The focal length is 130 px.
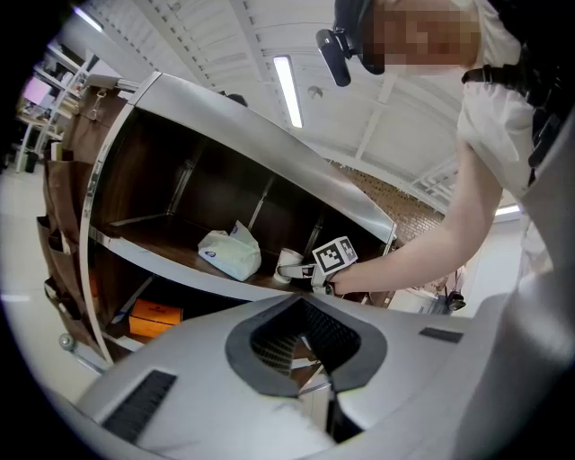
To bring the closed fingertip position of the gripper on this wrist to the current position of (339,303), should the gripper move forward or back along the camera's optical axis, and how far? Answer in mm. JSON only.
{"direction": "back", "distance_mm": 19}

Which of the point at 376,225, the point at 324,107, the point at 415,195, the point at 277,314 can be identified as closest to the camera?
the point at 277,314

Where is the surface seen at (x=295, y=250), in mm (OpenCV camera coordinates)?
(10, 123, 713)

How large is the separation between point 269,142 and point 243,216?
445mm

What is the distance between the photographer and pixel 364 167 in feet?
7.263

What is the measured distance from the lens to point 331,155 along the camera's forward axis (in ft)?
7.658

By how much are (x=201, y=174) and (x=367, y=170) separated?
2584 millimetres

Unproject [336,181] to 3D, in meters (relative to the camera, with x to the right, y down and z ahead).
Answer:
(0.088, -0.092, 0.262)

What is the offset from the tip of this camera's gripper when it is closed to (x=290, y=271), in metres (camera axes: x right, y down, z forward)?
(-0.015, 0.065, 0.236)

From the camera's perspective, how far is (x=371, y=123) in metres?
1.405

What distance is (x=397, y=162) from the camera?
1924 millimetres

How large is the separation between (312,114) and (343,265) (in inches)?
99.83

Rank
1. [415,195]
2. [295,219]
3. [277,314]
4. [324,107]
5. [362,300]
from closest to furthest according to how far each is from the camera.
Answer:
[277,314] < [362,300] < [295,219] < [324,107] < [415,195]

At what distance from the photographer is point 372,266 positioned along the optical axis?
25.3 centimetres

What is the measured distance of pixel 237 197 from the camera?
568mm

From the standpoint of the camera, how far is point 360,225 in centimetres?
31.4

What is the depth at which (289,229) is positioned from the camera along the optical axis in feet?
2.249

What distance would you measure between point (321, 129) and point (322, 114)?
1.208 feet

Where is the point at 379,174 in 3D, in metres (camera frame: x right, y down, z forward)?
(1.584, -0.965, 2.154)

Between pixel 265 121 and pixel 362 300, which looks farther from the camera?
pixel 362 300

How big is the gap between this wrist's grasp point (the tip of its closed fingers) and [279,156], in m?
0.198

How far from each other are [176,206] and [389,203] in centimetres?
276.1

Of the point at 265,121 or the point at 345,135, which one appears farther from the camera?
the point at 345,135

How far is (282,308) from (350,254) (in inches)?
10.03

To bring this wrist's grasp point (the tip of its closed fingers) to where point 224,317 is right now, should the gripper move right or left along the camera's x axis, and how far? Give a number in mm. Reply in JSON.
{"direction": "left", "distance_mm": 49}

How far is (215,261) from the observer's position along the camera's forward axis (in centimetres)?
27.5

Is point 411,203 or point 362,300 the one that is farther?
point 411,203
